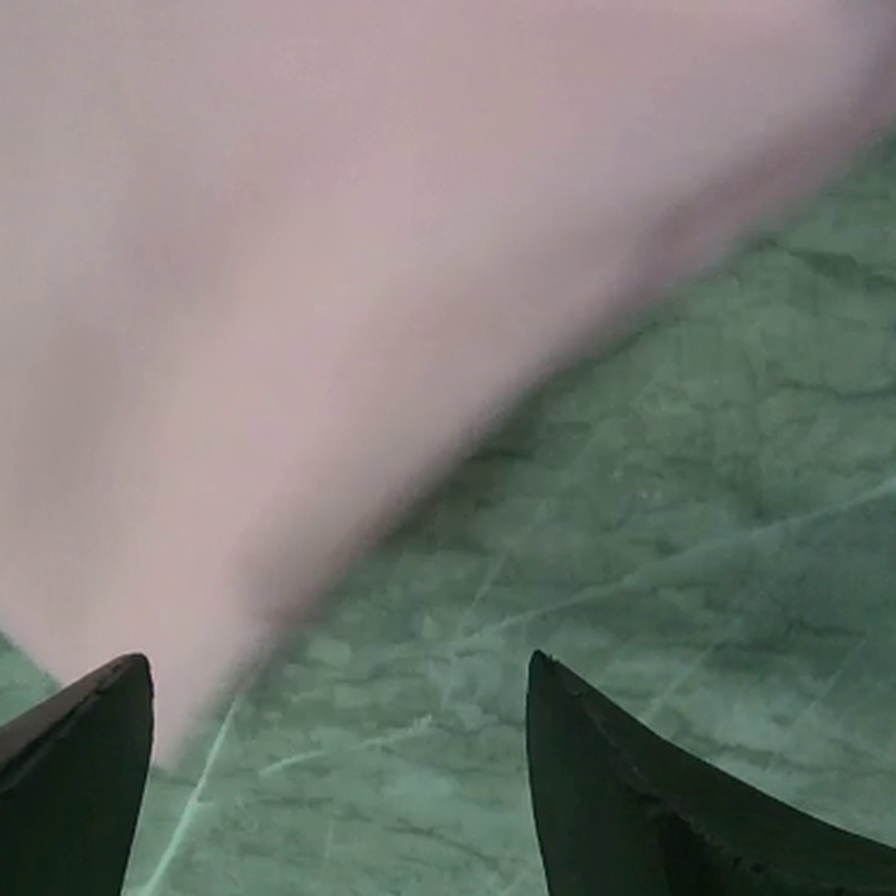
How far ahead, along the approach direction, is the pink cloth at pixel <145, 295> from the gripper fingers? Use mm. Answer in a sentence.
Projected onto the approach axis, the distance from the fingertips to the pink cloth at pixel <145, 295> comes to 77 millimeters.
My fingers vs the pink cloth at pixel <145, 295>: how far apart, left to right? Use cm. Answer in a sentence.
I need to move sideways to line up with the pink cloth at pixel <145, 295>, and the move is 3.9 centimeters to the left.
